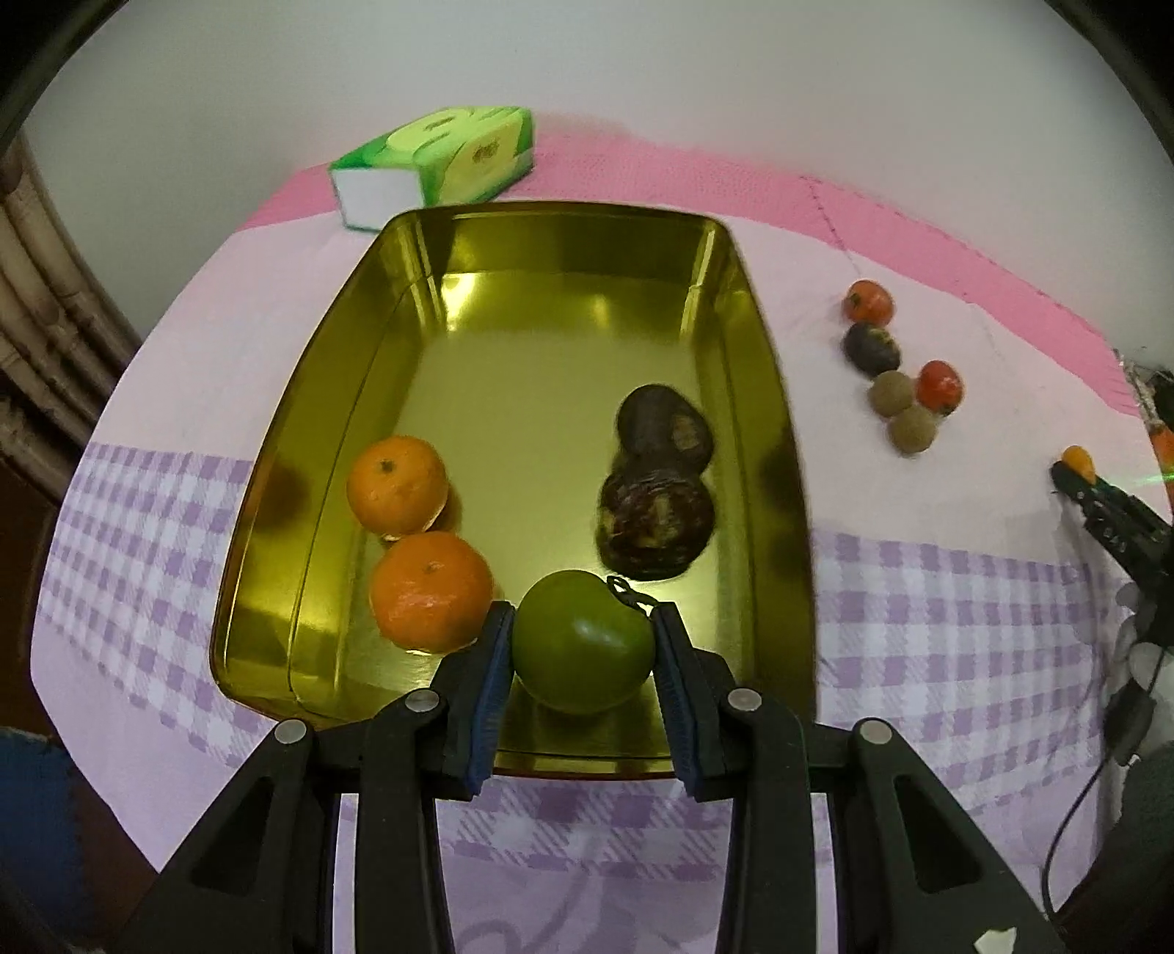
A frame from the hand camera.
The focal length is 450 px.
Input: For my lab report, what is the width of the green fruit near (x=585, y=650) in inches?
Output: 1.4 in
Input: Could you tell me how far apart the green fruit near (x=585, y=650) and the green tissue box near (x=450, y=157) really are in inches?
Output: 11.5 in
